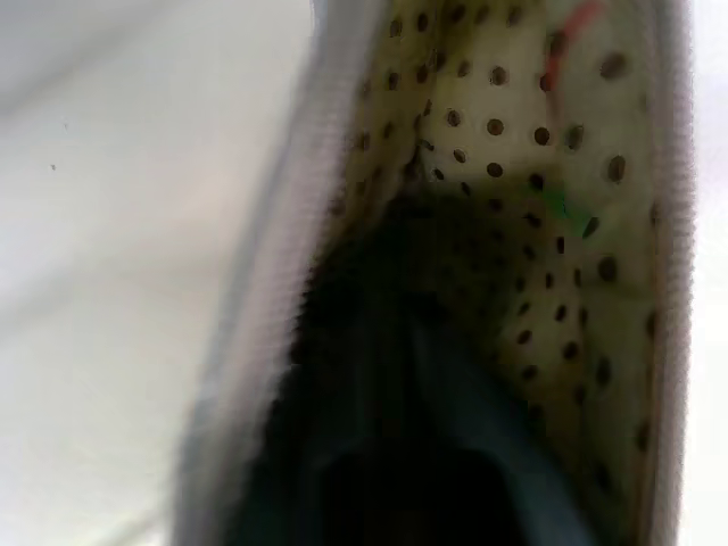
[request] Please verify whether the lens is less than 5 cm from the surface at x=449, y=342.
[reply] No
[request] Of the two, the surface at x=414, y=342 and the surface at x=456, y=185, which is closest to the camera?
[reply] The surface at x=414, y=342
[request] how far away is the surface at x=390, y=367 from the camera in this shot
[reply] 6.3 cm
[request] How far does the surface at x=443, y=331 lie from the point of view of this shot?
[reply] 6.8 cm
[request] What distance separates the surface at x=428, y=327 from the camera?
[reply] 6.8 cm
[request] Measure how far the surface at x=414, y=342 and the surface at x=443, y=331 are from each other.
[reply] 0.5 cm
